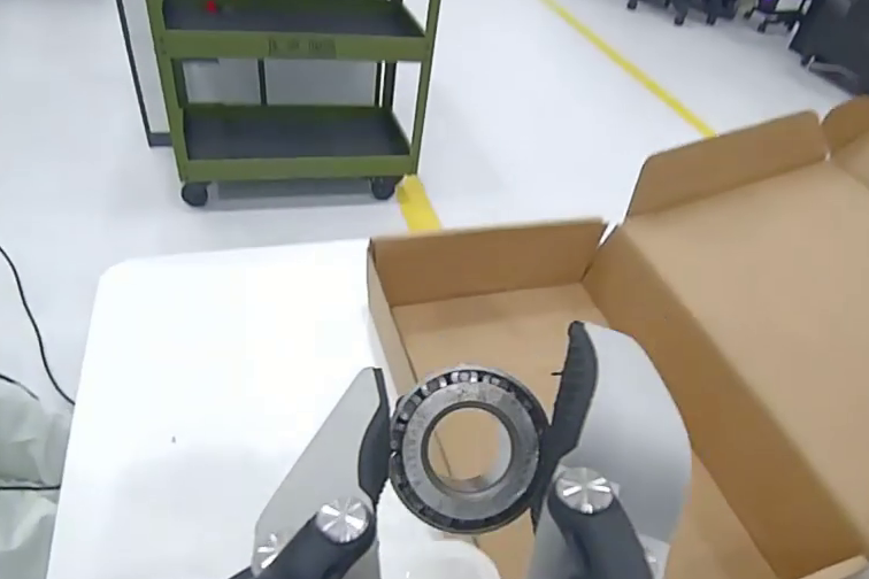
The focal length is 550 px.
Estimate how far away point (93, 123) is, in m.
1.708
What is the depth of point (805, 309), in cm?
38.6
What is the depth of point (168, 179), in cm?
155.8
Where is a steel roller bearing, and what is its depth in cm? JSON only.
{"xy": [490, 501], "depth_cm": 11.9}
